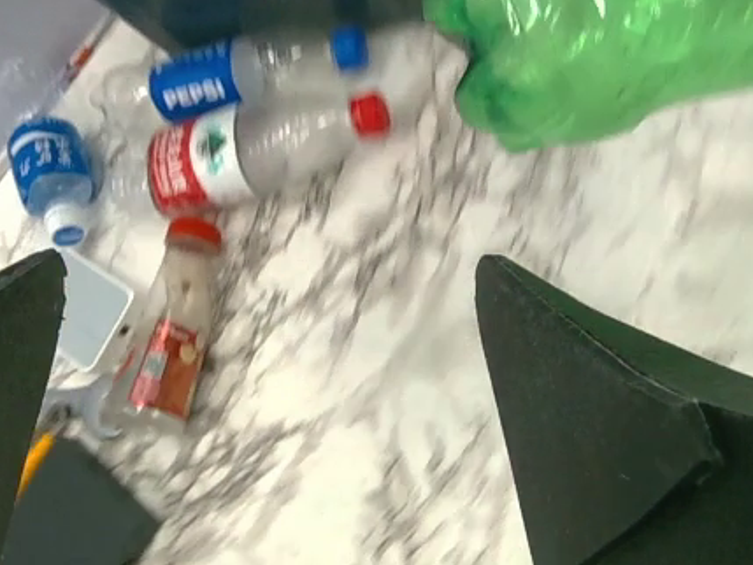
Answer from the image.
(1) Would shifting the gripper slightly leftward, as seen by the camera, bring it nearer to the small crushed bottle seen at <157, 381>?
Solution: Yes
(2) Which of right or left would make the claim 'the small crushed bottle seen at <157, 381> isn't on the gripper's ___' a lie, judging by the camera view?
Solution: Left
